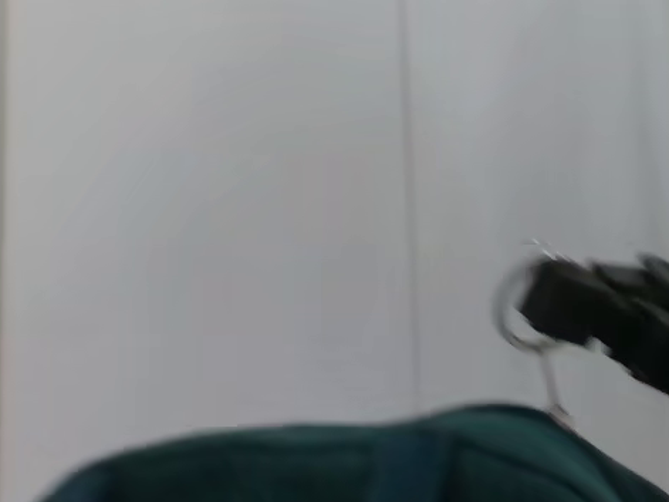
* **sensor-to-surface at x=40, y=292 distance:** 0.459 meters
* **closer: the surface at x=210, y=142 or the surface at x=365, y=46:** the surface at x=210, y=142
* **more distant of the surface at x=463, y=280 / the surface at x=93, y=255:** the surface at x=463, y=280
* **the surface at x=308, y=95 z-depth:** 0.635 meters
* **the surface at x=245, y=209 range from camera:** 0.578 meters
